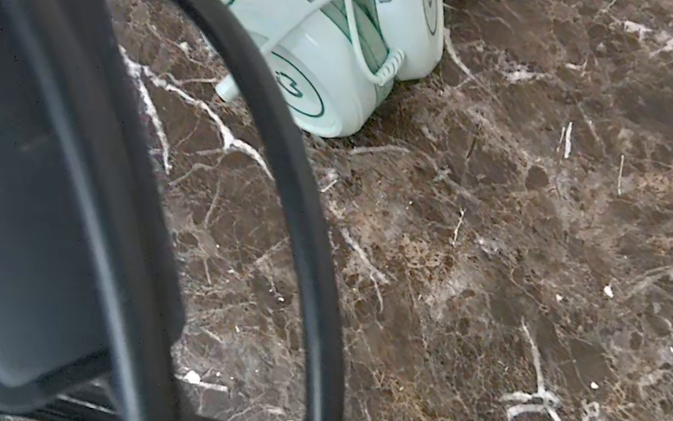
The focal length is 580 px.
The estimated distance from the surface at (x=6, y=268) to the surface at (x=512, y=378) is 12 inches.
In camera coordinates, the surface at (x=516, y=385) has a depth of 13 inches.
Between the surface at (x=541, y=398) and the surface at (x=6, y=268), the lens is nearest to the surface at (x=6, y=268).
